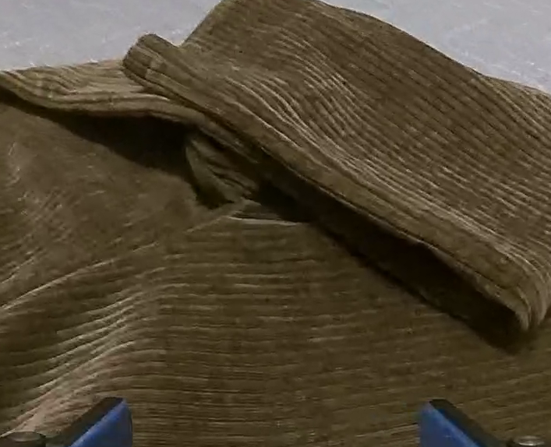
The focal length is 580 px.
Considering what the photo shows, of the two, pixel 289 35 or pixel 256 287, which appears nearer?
pixel 256 287

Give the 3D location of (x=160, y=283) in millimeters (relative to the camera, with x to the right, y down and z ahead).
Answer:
(-54, 28, 265)

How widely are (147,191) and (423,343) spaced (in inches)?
6.81

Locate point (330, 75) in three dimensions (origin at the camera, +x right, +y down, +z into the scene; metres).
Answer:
(0.032, -0.088, 0.330)

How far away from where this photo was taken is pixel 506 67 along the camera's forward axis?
0.48 meters

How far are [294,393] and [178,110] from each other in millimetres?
163

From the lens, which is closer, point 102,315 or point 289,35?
point 102,315

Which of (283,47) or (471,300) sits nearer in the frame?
(471,300)

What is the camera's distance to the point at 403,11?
1.819 feet

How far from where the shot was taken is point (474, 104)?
0.32m

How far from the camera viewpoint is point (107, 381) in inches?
8.75

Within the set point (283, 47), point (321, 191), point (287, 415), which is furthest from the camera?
point (283, 47)

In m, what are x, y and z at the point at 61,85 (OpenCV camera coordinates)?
(-0.145, -0.096, 0.363)

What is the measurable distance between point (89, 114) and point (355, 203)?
0.599ft

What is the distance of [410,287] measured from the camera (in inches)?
10.74

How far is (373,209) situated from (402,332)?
59 millimetres

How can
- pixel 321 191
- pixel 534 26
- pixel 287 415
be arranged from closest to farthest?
pixel 287 415 < pixel 321 191 < pixel 534 26

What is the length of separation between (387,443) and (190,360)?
91 mm

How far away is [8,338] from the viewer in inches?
9.15

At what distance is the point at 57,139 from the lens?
350 mm

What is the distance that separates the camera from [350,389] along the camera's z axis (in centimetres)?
24.0

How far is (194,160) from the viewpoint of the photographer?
312 millimetres

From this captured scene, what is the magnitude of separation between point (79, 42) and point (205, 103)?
0.872 feet
